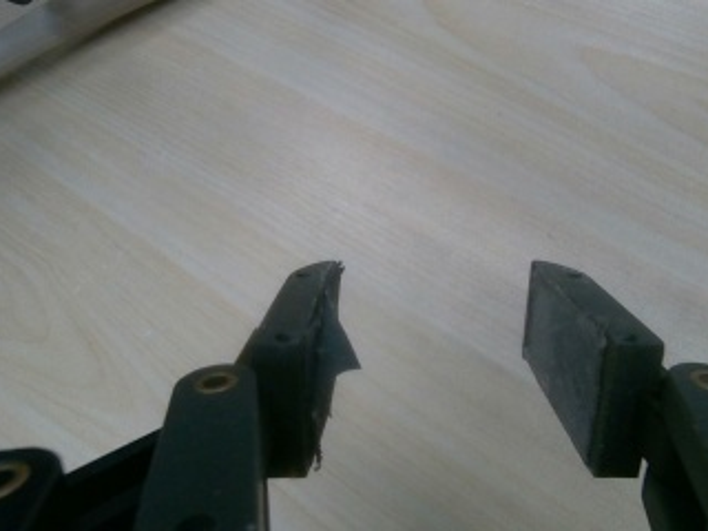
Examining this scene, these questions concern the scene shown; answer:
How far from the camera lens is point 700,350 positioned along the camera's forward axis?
137 millimetres

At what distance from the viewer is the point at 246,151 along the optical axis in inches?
7.62

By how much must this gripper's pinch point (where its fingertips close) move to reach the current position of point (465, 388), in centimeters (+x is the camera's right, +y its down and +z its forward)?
(1.8, 3.2, 3.8)

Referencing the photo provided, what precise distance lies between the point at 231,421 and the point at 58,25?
234mm

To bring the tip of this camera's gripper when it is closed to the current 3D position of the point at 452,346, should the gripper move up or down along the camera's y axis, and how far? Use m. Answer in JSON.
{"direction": "down", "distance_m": 0.020}

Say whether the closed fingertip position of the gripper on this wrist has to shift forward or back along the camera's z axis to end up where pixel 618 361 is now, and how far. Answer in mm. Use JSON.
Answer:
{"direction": "back", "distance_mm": 42}

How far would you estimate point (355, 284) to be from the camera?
6.59 inches

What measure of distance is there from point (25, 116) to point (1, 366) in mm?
112

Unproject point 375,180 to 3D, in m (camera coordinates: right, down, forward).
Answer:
(0.008, -0.031, 0.177)

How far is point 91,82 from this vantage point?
22.3 centimetres

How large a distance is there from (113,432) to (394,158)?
13.9 centimetres

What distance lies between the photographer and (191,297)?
0.592 ft

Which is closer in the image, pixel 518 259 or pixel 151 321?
pixel 518 259

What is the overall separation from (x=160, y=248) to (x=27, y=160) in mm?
83

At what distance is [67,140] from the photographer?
0.708 ft

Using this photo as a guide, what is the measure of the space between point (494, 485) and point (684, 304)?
0.08 m

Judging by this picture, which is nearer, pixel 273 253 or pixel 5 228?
pixel 273 253

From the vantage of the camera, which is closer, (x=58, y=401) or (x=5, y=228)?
(x=58, y=401)

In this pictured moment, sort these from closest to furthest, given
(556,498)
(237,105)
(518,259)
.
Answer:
1. (556,498)
2. (518,259)
3. (237,105)

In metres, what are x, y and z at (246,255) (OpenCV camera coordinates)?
(-0.039, -0.004, 0.180)

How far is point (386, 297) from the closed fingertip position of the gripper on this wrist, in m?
0.05

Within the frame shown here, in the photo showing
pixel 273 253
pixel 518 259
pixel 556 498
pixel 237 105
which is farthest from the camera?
pixel 237 105

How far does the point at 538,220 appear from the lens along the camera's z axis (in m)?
0.16

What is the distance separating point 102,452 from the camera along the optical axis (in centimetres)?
17.0

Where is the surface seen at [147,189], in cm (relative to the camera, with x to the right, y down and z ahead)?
(-8.2, -3.1, 19.9)

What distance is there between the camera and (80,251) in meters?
0.20

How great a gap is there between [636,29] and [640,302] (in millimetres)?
103
